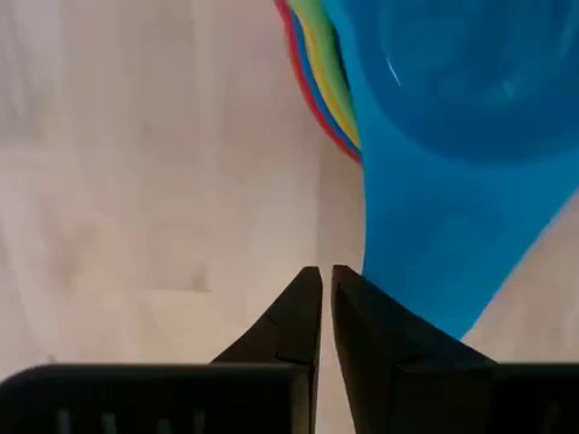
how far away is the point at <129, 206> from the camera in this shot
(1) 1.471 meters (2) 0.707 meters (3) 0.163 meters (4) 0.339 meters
3
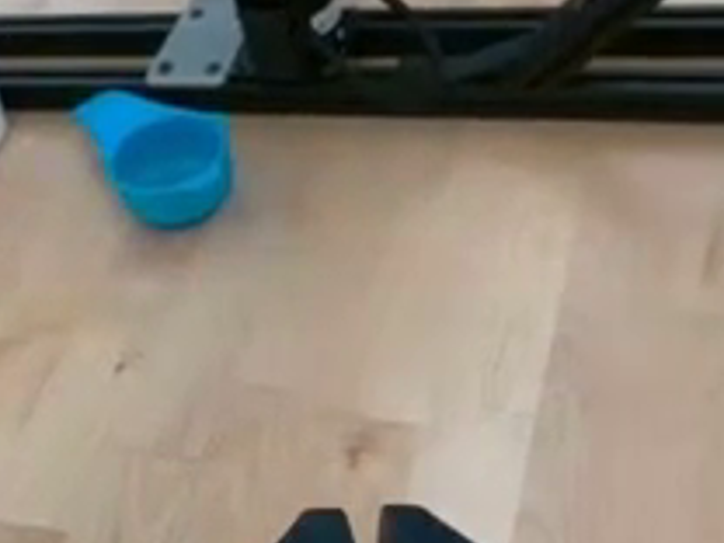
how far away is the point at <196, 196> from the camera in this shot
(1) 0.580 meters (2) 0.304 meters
1
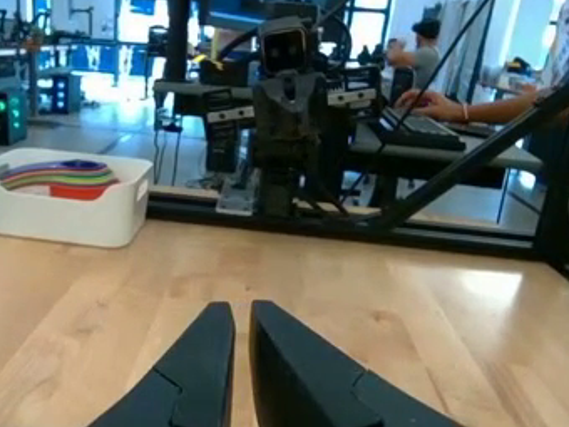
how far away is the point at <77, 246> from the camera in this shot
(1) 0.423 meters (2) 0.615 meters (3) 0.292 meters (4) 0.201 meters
2
